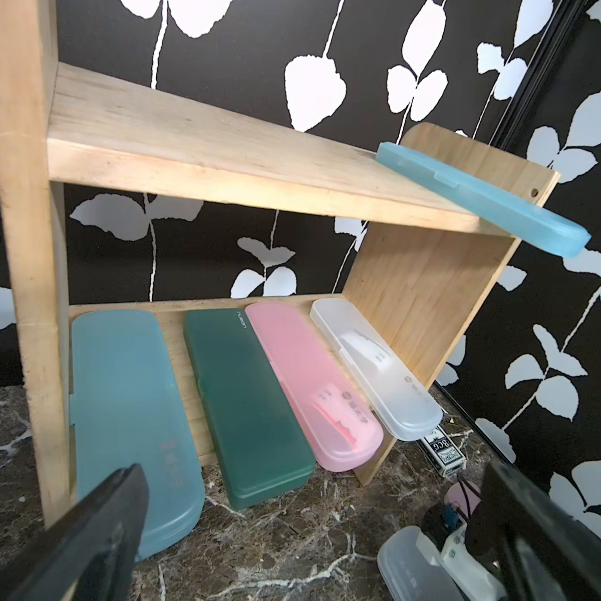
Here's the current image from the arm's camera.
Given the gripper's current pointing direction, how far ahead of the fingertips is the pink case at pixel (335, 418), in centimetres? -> Close to 17.4 cm.
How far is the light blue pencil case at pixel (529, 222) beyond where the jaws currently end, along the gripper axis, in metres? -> 0.189 m from the fingertips.
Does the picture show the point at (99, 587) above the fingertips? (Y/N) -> N.
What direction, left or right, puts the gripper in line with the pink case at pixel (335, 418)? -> For the pink case at pixel (335, 418), it's right.
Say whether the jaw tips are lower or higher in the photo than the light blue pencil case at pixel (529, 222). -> The jaw tips are lower in the photo.
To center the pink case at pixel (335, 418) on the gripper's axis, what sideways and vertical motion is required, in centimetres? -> The gripper should go 1.6 cm right and 15.8 cm down.
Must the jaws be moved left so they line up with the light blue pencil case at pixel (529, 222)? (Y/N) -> N
